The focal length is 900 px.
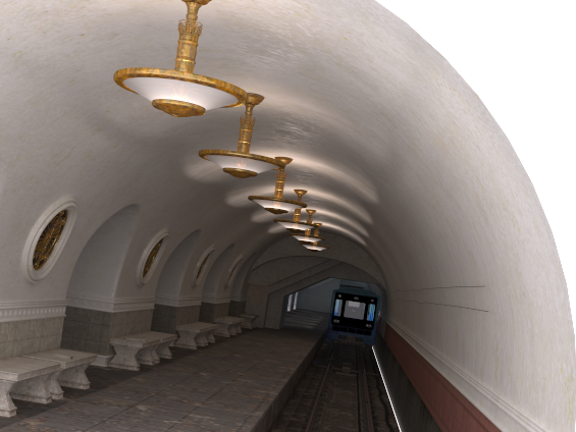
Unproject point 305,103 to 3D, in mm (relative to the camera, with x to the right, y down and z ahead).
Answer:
(191, -1250, 10180)

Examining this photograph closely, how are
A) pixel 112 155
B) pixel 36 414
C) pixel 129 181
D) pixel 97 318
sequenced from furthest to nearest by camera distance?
pixel 97 318 > pixel 129 181 > pixel 112 155 > pixel 36 414

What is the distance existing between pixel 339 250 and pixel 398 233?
58.3ft

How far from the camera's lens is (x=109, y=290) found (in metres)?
16.0

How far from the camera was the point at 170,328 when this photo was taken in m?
21.9

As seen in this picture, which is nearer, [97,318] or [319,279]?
[97,318]

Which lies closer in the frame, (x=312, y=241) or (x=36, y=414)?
(x=36, y=414)

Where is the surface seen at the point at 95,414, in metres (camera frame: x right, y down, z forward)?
(-2.38, 2.44, 10.97)

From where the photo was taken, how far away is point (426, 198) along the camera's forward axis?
10.2 m

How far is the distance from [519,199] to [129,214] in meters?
10.3

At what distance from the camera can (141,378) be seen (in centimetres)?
1498

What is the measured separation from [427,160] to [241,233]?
17.7 m

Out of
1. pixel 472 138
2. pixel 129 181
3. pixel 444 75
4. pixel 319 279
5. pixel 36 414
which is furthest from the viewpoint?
pixel 319 279

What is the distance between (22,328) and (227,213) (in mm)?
10059

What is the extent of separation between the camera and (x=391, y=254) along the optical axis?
71.1 ft

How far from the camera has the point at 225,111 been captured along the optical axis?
451 inches

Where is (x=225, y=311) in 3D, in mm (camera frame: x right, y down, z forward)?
(-2108, 3232, 30476)

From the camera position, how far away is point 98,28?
761 cm

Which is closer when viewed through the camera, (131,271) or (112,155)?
(112,155)

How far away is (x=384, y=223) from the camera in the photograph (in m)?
17.6

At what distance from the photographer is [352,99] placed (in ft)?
28.7

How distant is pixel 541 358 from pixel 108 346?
11029 millimetres

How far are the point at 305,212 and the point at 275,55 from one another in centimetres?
1761
